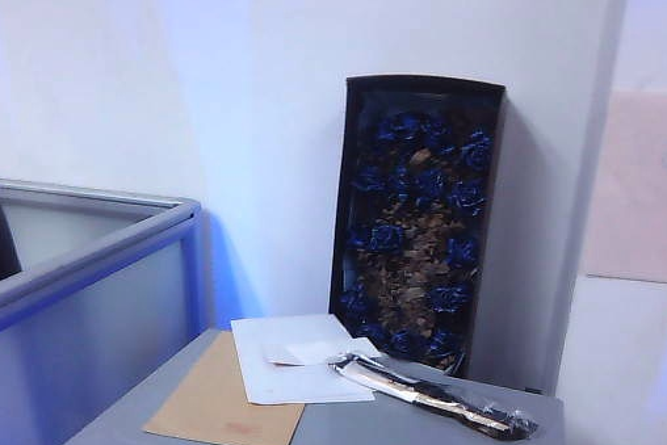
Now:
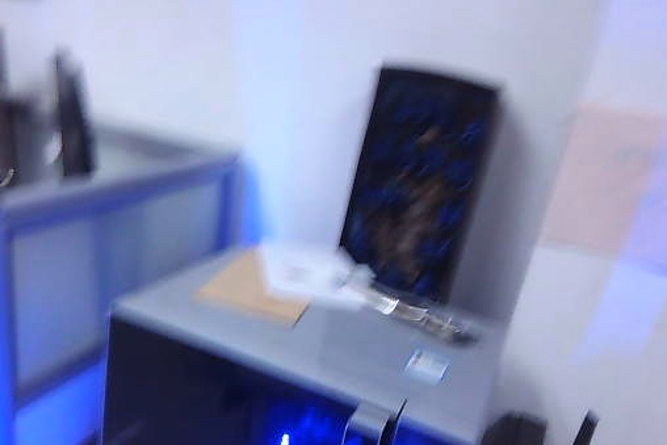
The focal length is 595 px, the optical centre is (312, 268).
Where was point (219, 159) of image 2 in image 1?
[172, 217]
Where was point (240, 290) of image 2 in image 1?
[213, 407]
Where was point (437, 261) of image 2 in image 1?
[454, 312]
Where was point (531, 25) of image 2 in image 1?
[523, 12]
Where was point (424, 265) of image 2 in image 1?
[439, 318]
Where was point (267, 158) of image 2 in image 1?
[232, 210]
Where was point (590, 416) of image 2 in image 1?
out of view
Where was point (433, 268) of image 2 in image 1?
[451, 320]
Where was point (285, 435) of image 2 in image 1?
out of view
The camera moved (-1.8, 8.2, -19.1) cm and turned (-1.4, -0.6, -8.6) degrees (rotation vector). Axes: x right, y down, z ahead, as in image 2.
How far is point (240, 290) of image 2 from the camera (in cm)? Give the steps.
In image 1: (213, 407)
Lens distortion: small
Corrected for the turn = (213, 407) rotated by (1.4, 0.6, 8.6) degrees = (201, 376)
Disparity in y = 376 − 290 = 86 px
Pixels from centre = 376 − 268 = 108 px
Depth = (focal length × move down − pixels from centre × move ahead) ÷ disparity = (595 × 8.2 − 108 × (-19.1)) ÷ 86 = (4879 − (-2062.8)) ÷ 86 = 6941.8 ÷ 86 = 80.7 cm
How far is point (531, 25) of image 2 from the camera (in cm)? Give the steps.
In image 1: (523, 12)
Lens distortion: small
Corrected for the turn = (523, 12) rotated by (1.4, 0.6, 8.6) degrees = (570, 29)
Disparity in x = 570 − 531 = 39 px
Pixels from centre = 570 − 312 = 258 px
Depth = (focal length × move right − pixels from centre × move ahead) ÷ disparity = (595 × (-1.8) − 258 × (-19.1)) ÷ 39 = (-1071 − (-4927.8)) ÷ 39 = 3856.8 ÷ 39 = 98.9 cm
